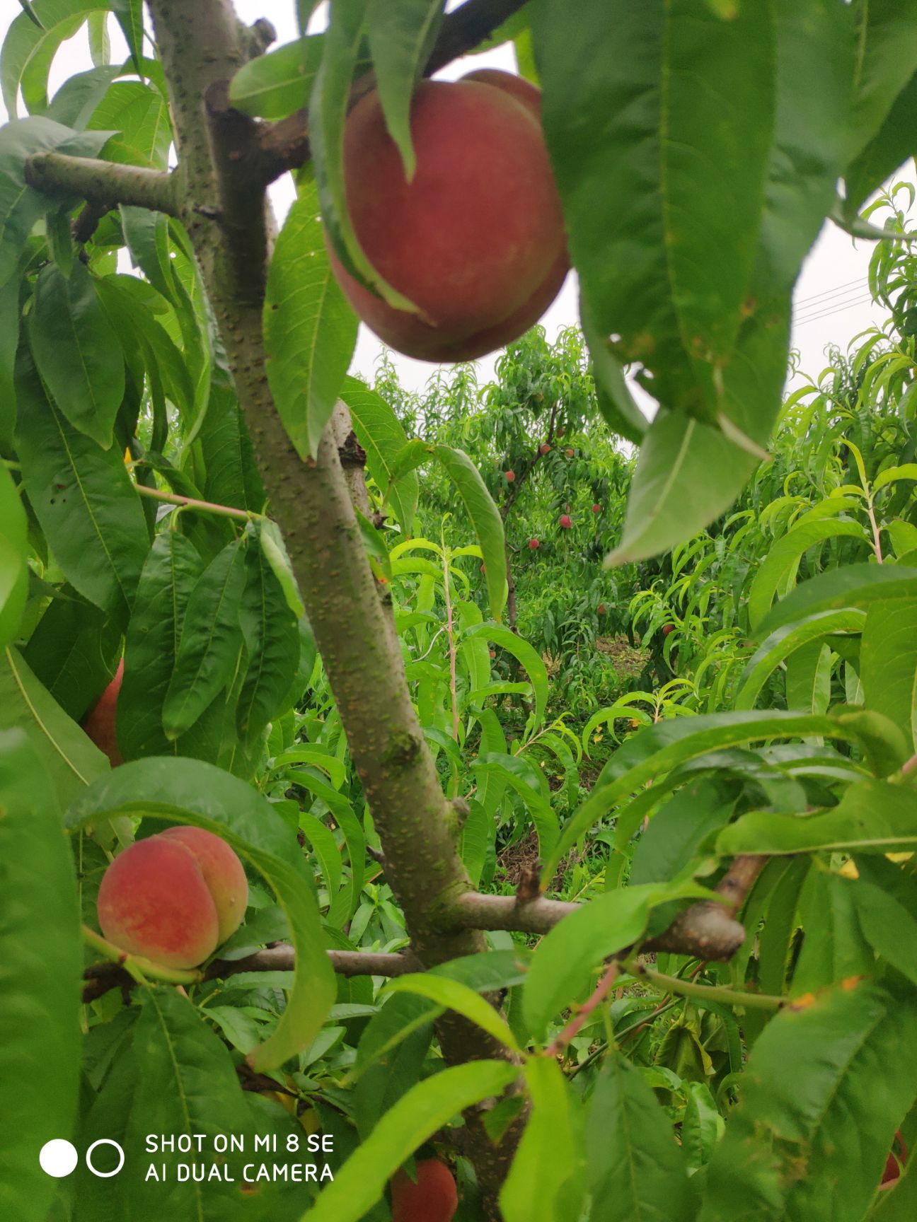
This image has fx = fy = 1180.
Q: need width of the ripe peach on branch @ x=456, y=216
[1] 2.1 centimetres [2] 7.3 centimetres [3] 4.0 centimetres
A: [2]
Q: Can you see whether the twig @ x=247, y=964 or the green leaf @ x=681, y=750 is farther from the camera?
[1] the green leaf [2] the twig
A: [2]
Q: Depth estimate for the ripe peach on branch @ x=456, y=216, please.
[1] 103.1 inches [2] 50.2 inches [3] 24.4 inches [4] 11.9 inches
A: [4]
